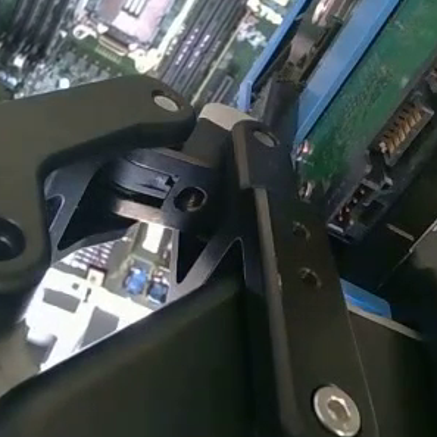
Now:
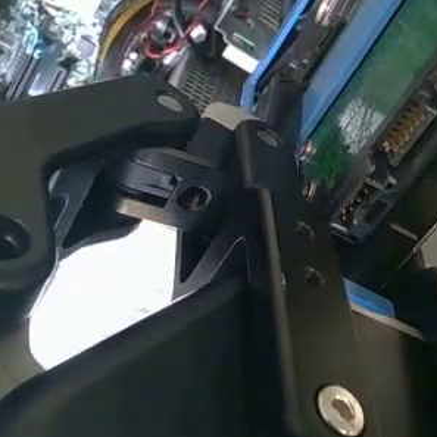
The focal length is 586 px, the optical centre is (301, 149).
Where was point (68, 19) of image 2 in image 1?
hidden
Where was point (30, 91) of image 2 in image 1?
hidden
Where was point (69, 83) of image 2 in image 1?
hidden
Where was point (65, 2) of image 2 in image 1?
hidden
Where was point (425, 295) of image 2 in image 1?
on the gripper
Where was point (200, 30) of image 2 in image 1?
out of view
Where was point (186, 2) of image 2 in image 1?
out of view
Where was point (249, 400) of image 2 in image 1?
on the gripper
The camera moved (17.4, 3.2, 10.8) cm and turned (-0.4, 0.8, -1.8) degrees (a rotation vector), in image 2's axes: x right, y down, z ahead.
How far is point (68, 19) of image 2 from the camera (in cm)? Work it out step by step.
Same point in image 1: hidden, so can't triangulate
Estimated depth ≈ 40.6 cm
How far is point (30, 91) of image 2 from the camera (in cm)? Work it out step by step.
Same point in image 1: hidden, so can't triangulate
Estimated depth ≈ 43.2 cm
